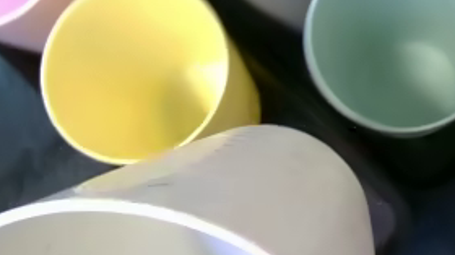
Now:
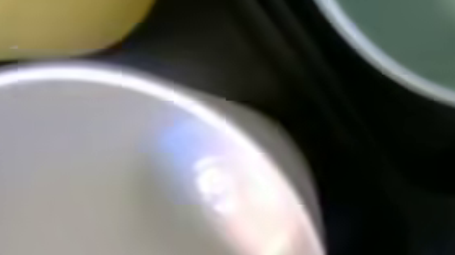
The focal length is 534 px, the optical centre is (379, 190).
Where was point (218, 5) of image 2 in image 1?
[292, 118]
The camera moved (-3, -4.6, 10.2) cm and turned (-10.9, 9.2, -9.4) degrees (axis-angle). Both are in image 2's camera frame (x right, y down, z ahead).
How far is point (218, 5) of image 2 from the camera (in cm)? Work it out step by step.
Same point in image 1: (292, 118)
Lens distortion: small
With the camera's turn undone = (292, 118) rotated by (10.9, -9.2, 9.4) degrees = (217, -17)
Disparity in y = -17 − 5 = -22 px
Pixels from centre = -17 − 190 = -207 px
Depth = (focal length × move down − pixels from centre × move ahead) ÷ disparity = (534 × (-4.6) − (-207) × 10.2) ÷ (-22) = (-2456.4 − (-2111.4)) ÷ (-22) = -345 ÷ (-22) = 15.7 cm
